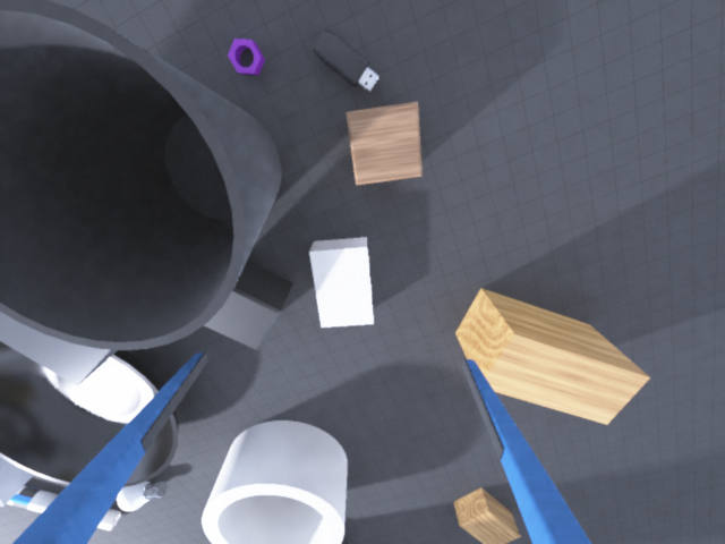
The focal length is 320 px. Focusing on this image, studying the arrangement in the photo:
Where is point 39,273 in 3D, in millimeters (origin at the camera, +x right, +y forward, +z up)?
(-105, 105, -1)

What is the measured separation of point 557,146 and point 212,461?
328 mm

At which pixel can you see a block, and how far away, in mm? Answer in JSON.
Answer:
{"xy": [342, 281], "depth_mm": 179}

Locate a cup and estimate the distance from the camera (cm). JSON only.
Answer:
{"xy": [119, 185], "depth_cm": 14.1}

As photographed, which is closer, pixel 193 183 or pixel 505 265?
pixel 193 183

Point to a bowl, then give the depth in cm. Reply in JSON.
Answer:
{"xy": [76, 418], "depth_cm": 23.9}

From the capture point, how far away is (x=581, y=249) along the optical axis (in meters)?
0.189

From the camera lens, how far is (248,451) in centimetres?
22.6

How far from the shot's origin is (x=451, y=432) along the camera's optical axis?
0.250 m

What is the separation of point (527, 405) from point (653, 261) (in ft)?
0.410

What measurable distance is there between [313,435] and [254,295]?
0.134 metres

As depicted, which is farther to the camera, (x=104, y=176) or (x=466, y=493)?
(x=466, y=493)

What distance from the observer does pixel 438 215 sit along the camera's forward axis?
0.181m

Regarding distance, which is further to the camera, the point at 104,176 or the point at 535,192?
the point at 535,192

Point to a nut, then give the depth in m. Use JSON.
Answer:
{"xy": [237, 52], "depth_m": 0.146}

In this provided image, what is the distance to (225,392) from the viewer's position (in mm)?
234

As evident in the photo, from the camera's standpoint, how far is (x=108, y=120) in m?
0.125

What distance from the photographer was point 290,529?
25.4 cm

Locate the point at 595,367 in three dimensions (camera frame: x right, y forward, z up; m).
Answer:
(0.117, 0.163, -0.048)

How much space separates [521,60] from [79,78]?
17.4 cm

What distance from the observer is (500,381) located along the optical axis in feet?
0.546
